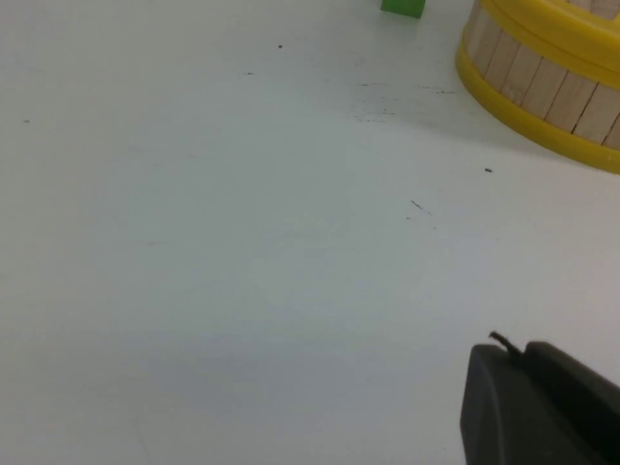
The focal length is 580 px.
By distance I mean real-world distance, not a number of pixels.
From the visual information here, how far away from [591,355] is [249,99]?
237mm

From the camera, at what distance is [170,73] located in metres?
0.377

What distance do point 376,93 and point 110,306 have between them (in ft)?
0.763

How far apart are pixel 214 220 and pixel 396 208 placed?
0.098 meters

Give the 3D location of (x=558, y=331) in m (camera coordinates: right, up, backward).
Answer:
(0.112, -0.045, -0.269)

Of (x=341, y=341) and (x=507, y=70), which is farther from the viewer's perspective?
(x=507, y=70)

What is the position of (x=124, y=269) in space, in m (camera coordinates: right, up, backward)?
(-0.083, -0.017, -0.259)

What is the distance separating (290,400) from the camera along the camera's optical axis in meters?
0.226

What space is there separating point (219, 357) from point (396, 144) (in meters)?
0.182

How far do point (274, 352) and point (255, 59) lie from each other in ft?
0.776

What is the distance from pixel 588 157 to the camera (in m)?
0.365

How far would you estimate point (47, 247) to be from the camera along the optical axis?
26.2 centimetres

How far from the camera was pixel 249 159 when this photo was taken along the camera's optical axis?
32.6 cm

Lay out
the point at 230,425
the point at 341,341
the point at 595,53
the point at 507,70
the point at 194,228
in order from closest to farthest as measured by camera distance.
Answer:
the point at 230,425 < the point at 341,341 < the point at 194,228 < the point at 595,53 < the point at 507,70

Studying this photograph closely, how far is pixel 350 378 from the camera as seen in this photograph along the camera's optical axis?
236 millimetres

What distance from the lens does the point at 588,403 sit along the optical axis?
9.5 centimetres

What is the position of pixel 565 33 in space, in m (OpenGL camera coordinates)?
(0.143, 0.112, -0.337)

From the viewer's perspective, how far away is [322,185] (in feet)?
1.047

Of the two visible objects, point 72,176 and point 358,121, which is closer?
point 72,176

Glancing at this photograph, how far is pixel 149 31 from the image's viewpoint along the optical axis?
41.2 cm

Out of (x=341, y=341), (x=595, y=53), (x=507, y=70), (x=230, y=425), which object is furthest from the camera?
(x=507, y=70)

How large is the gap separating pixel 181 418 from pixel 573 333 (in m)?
0.177

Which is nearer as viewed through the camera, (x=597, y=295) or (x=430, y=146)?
(x=597, y=295)
